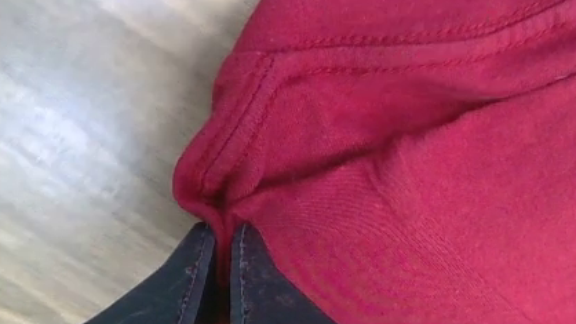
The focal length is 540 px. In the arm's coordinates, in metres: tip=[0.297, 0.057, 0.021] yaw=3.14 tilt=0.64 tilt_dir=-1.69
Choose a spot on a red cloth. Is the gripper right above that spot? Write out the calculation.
Red cloth: at (447, 141)
Where the gripper would land: (225, 227)
Error right in the image ~ 0.061 m
Error up in the image ~ 0.025 m
Image right, in the arm's axes = (cos(yaw), sin(yaw)) = (cos(3.14), sin(3.14)) = (-1.000, 0.002)
Image up, in the arm's axes = (-sin(yaw), cos(yaw)) = (-0.002, -1.000)
Move = error right * image right + error up * image up = 0.061 * (-1.000, 0.002) + 0.025 * (-0.002, -1.000) = (-0.061, -0.025) m
Goal = tip + move = (0.297, 0.057) + (-0.061, -0.025) = (0.236, 0.032) m
Length of the move = sqrt((-0.061)**2 + (-0.025)**2) = 0.066 m
Lined up (within 0.02 m)? 0.066 >= 0.02, so no
